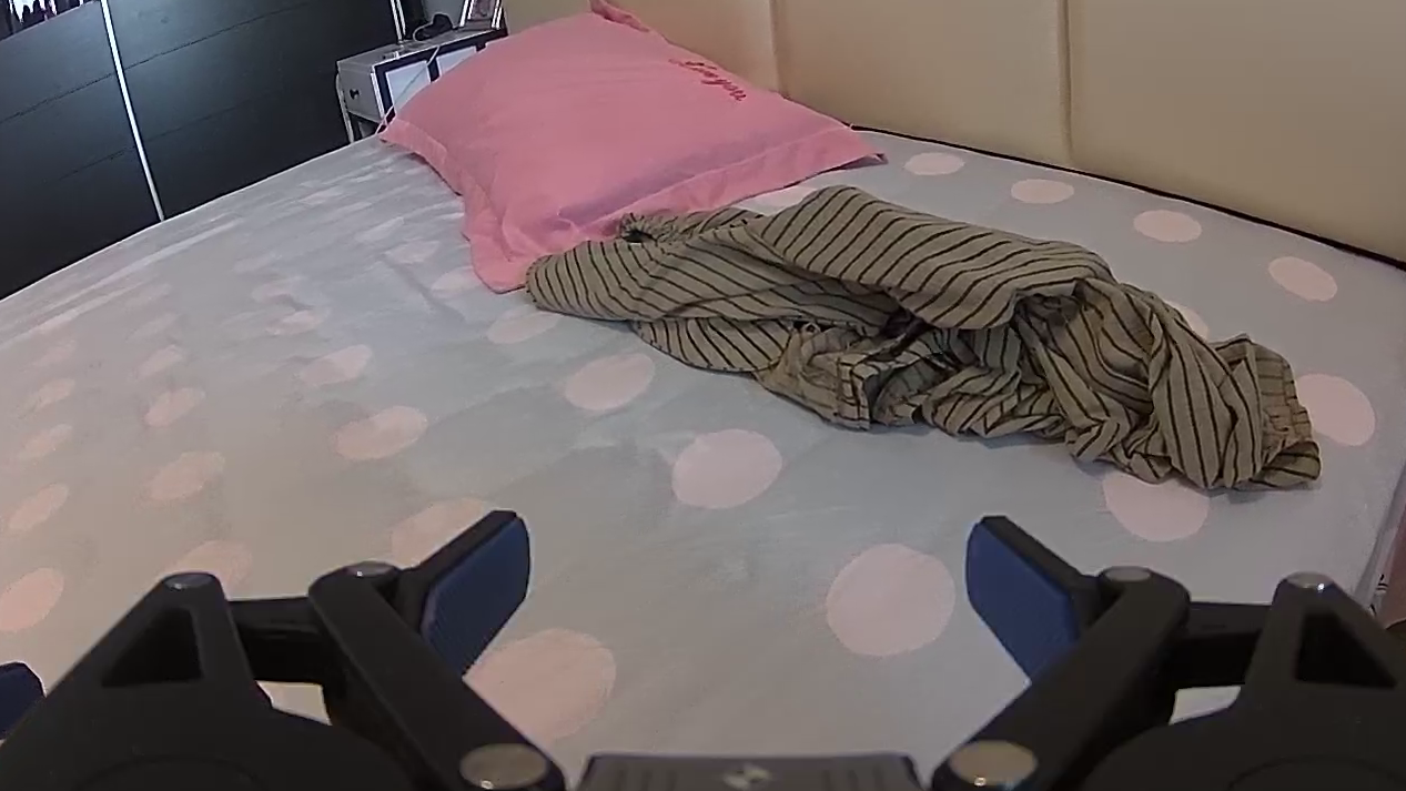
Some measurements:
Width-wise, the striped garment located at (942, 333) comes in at 13.3 cm.
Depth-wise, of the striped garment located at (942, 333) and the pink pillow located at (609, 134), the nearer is the striped garment.
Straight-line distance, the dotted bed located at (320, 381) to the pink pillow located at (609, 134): 43.7 cm.
